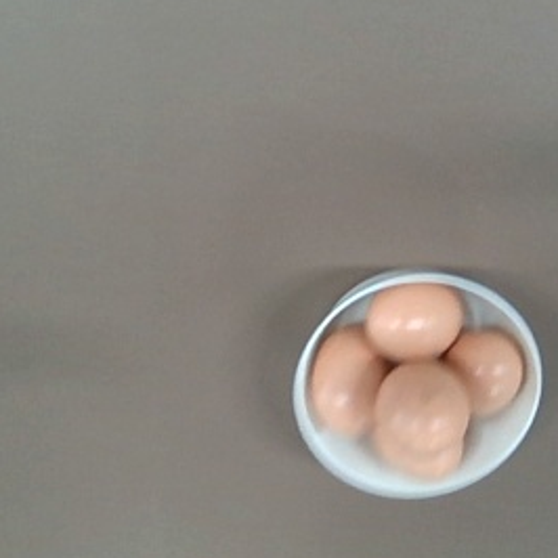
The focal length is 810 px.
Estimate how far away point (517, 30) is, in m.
0.376
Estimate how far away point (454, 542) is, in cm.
48.4
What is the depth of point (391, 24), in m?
0.374
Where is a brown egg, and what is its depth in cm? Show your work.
Location: (412, 322)
Opposite edges: (366, 322), (462, 322)
Size in the image = 462 - 366 = 96 px
Real size: about 4.7 cm
Distance = focal length * real size / size in the image = 810 * 4.7 / 96 = 39.7 cm
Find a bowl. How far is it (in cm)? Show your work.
Location: (491, 437)
Opposite edges: (294, 383), (540, 383)
Size in the image = 540 - 294 = 246 px
Real size: about 12.0 cm
Distance = focal length * real size / size in the image = 810 * 12.0 / 246 = 39.5 cm
